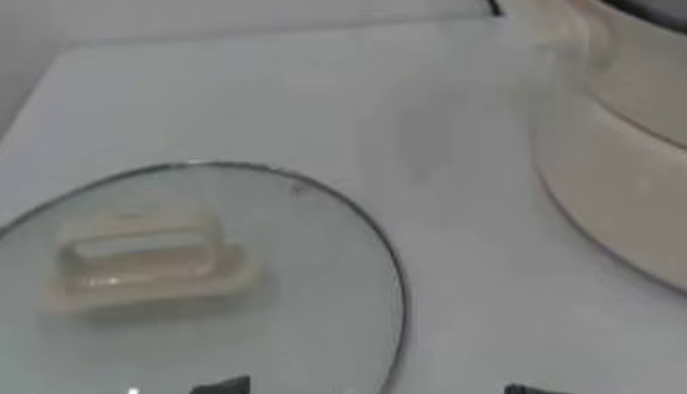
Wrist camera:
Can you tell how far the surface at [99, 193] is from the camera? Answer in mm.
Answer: 446 mm.
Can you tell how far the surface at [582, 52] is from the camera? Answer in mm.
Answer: 334 mm.
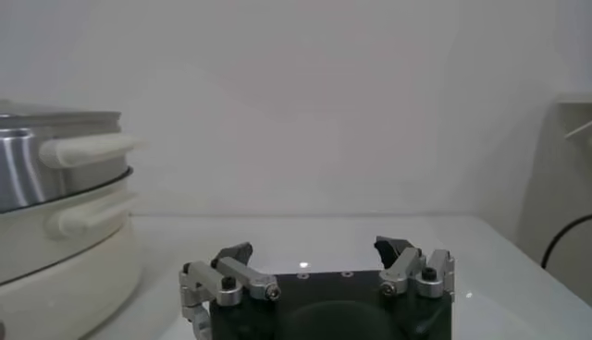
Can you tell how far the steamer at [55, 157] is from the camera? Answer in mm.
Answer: 247 mm.
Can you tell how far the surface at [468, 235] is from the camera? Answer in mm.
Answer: 501 mm.
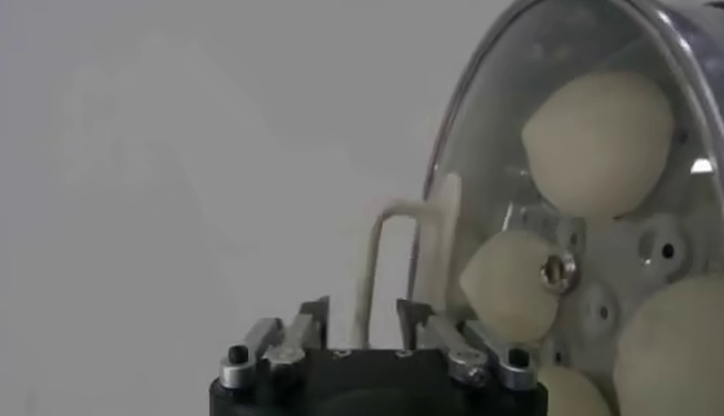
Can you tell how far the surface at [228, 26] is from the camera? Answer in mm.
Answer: 484 mm.
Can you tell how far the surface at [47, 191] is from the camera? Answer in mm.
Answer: 474 mm.
